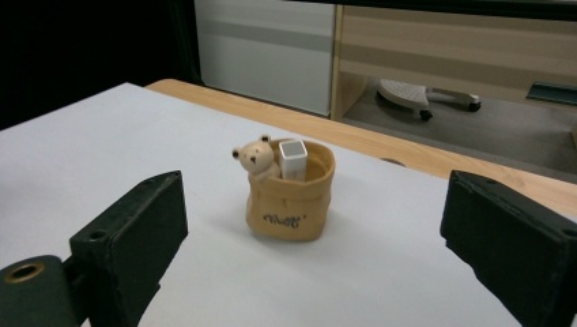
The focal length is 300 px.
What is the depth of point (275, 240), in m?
0.285
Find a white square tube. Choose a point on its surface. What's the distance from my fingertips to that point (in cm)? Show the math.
Where the fingertips would meet: pixel (311, 180), depth ≈ 11.2 cm
White square tube: pixel (293, 158), depth ≈ 23.7 cm
Forward = object depth - fingertip depth = 23.7 - 11.2 = 12.5 cm
Right of the fingertips ≈ -0.5 cm
Down from the fingertips ≈ -1.0 cm
Straight-line distance = sqrt(forward^2 + right^2 + down^2) = sqrt(12.5^2 + (-0.5)^2 + (-1.0)^2) = 12.5 cm
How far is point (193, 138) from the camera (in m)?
0.438
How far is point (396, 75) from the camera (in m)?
1.343
